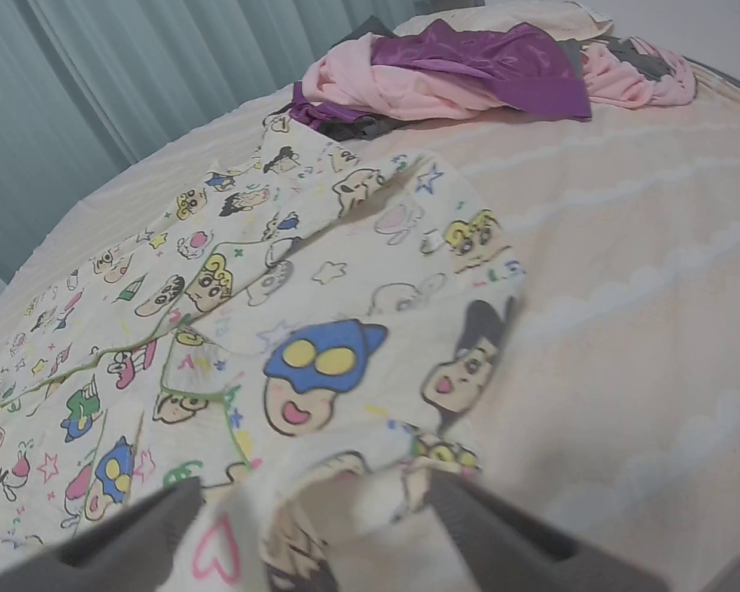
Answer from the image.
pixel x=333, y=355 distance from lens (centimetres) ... 11.1
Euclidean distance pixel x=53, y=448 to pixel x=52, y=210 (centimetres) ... 197.0
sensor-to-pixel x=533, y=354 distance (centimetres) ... 12.7
